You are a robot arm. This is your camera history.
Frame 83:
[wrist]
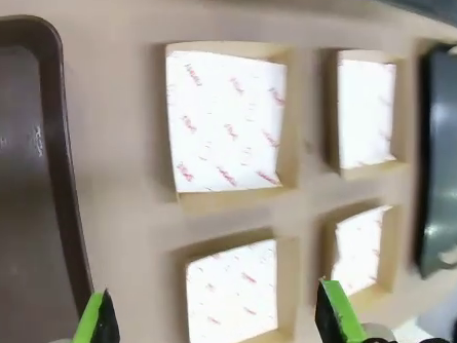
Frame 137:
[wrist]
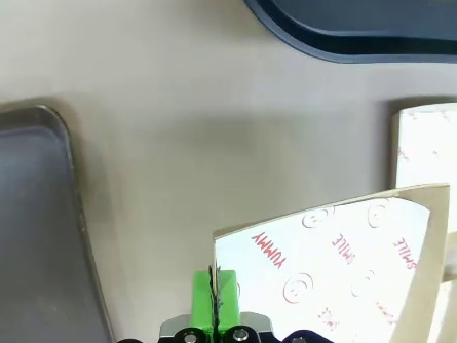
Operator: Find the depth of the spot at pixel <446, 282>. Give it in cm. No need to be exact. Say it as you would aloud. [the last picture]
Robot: thirty-seven centimetres
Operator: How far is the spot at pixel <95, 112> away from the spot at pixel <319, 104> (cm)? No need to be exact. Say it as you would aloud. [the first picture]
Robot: twenty-four centimetres
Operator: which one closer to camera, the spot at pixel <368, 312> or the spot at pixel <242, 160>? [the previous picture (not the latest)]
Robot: the spot at pixel <242, 160>
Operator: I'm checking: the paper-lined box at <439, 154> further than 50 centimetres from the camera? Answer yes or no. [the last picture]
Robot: no
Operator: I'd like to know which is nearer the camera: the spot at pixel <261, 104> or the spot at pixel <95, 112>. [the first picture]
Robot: the spot at pixel <95, 112>
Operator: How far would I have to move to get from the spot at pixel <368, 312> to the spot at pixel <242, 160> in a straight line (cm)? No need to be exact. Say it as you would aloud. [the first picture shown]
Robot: thirty-four centimetres
